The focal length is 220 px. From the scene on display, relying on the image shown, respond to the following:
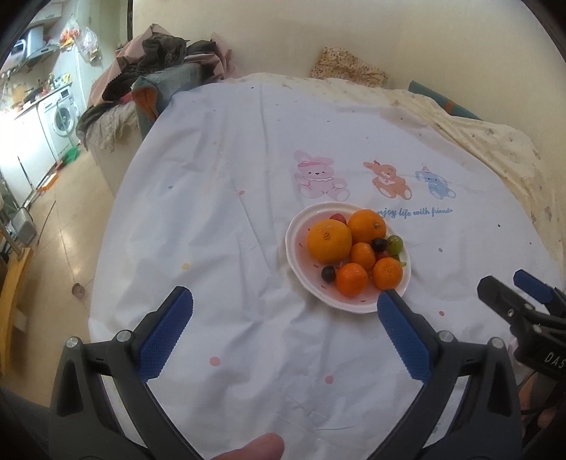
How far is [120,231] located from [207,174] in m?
0.190

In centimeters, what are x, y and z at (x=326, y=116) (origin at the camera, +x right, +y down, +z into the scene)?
(14.2, -36.7, 65.3)

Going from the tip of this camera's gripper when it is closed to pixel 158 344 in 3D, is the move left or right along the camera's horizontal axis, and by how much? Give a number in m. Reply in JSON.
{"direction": "left", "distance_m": 0.050}

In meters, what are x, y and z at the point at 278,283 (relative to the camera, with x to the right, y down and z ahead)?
(-0.007, 0.071, 0.266)

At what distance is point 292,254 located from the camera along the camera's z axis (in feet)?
0.945

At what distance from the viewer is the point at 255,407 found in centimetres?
15.6

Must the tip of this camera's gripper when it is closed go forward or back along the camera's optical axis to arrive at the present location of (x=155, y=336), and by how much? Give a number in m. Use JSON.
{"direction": "back", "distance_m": 0.065}

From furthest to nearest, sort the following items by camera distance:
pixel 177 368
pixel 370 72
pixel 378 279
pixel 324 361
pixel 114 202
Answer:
pixel 370 72
pixel 114 202
pixel 378 279
pixel 324 361
pixel 177 368

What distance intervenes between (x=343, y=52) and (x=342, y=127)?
3.785 feet

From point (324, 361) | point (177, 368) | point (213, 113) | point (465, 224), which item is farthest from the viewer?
point (213, 113)

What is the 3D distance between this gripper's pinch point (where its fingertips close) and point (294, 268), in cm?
13.8

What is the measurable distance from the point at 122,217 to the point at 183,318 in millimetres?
297

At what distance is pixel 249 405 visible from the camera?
0.156m

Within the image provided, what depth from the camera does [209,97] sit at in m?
0.560

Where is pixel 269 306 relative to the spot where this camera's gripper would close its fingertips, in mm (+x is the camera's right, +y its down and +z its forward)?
(-17, 58, 114)

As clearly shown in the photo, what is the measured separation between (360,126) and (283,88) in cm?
37.2

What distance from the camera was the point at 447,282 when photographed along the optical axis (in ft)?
0.931

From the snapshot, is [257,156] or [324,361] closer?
[324,361]

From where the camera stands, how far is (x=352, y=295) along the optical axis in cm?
26.1

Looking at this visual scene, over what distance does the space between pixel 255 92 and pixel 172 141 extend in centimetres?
41.2

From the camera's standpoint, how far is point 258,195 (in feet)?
1.214

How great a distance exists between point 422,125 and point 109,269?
1.046 meters

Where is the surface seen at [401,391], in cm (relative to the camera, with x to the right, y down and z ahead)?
(13.7, 19.3, 17.3)

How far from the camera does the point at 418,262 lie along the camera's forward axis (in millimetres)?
312

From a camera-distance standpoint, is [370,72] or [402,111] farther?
[370,72]

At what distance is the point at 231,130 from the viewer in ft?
1.633

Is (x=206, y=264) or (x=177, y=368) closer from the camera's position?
(x=177, y=368)
